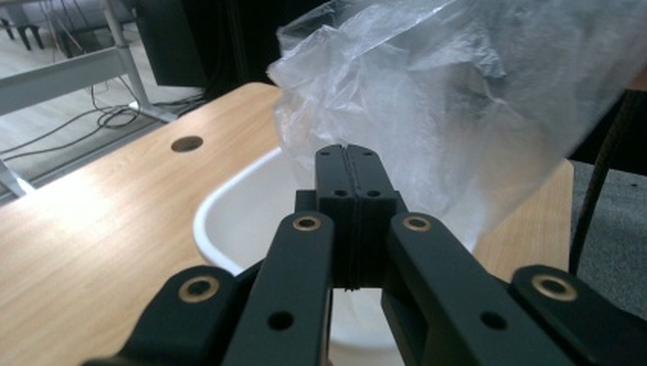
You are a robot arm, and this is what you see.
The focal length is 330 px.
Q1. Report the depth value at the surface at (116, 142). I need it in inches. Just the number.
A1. 68.1

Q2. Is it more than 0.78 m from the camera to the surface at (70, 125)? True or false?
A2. true

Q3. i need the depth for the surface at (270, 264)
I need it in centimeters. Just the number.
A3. 6.3

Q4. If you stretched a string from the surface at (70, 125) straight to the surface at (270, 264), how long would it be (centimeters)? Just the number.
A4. 233.0

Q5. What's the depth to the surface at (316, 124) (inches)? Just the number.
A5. 5.7

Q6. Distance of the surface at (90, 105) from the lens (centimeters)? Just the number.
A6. 206.8

